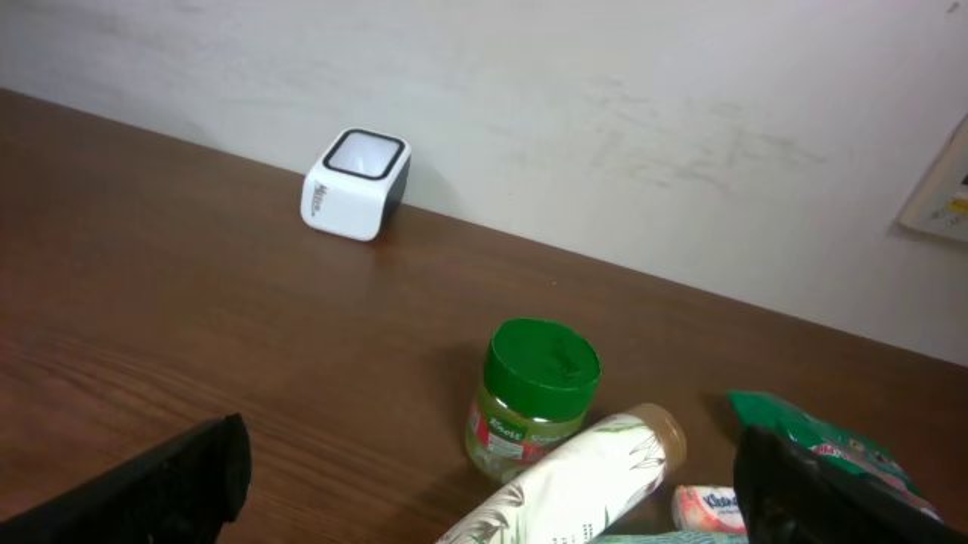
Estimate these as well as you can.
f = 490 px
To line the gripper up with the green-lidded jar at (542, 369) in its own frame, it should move 3 centimeters to the right and 9 centimeters down.
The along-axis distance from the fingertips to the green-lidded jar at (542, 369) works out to 15 centimeters.
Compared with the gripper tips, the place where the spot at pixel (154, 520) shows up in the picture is lower.
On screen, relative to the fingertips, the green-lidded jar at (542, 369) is higher.
